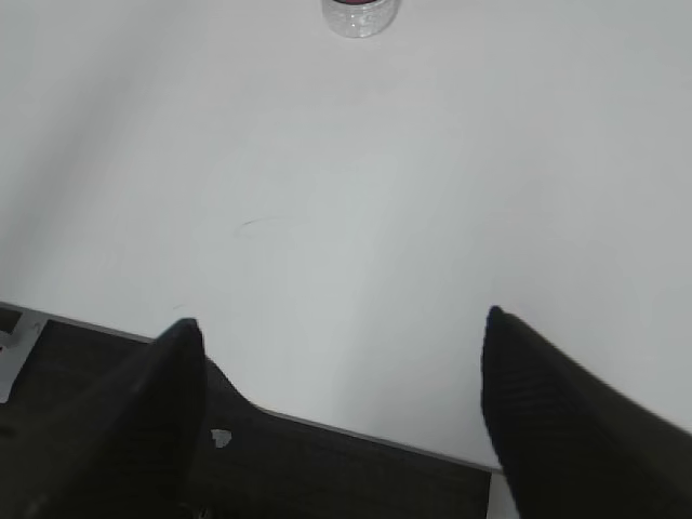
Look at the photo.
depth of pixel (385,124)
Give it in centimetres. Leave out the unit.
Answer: 42.1
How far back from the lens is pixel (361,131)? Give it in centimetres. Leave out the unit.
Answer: 41.9
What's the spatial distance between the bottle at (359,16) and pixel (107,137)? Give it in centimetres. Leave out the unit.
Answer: 23.0
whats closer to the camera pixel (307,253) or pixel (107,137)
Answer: pixel (307,253)
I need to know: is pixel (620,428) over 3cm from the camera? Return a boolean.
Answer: true
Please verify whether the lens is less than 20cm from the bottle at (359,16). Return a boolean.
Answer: false
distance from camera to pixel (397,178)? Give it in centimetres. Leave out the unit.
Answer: 39.5
